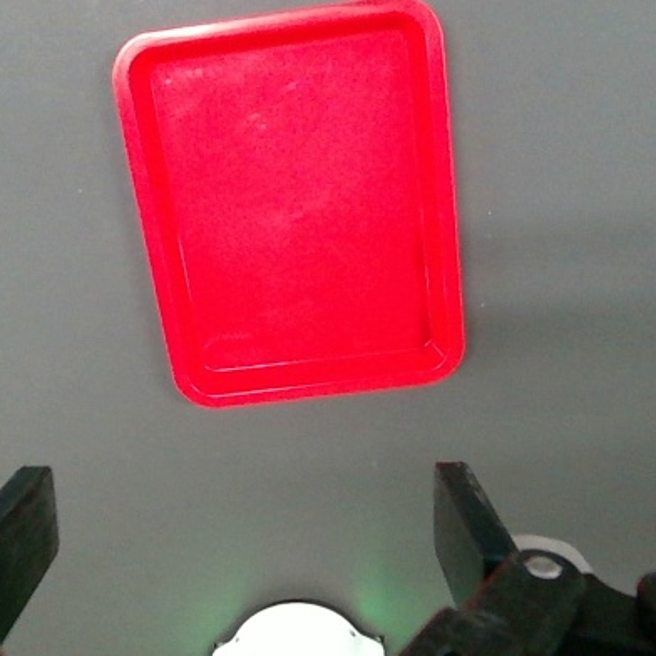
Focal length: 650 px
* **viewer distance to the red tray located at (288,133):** 55.7 cm
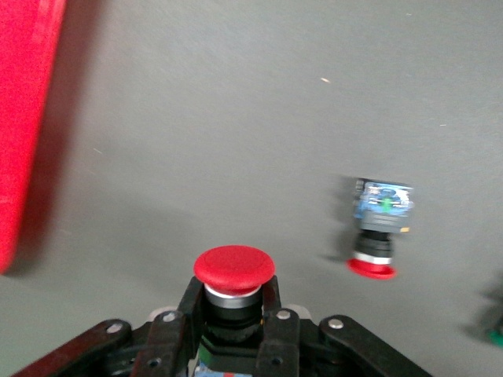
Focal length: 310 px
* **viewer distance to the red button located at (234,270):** 13.1 cm
